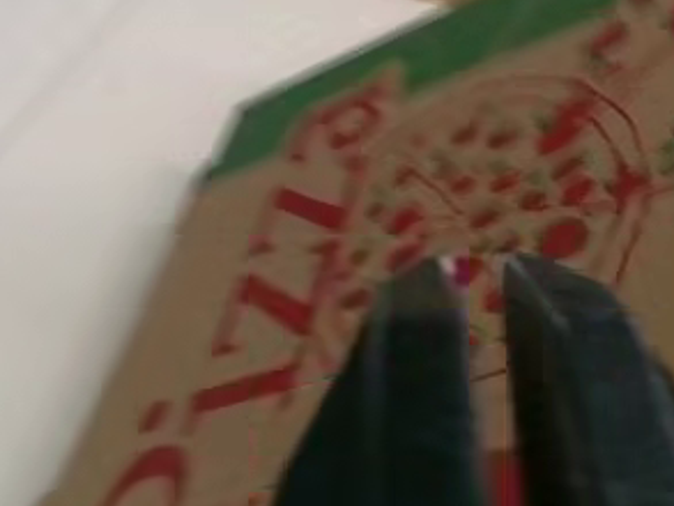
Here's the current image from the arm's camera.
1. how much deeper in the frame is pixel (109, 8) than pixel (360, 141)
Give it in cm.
around 17.3 centimeters
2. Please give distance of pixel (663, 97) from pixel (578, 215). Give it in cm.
around 3.0 centimeters
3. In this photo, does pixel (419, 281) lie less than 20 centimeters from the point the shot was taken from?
yes
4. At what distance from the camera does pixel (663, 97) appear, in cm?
around 17.6 centimeters
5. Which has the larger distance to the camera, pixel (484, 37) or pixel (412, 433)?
pixel (484, 37)
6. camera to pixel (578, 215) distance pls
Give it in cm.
around 17.5 centimeters
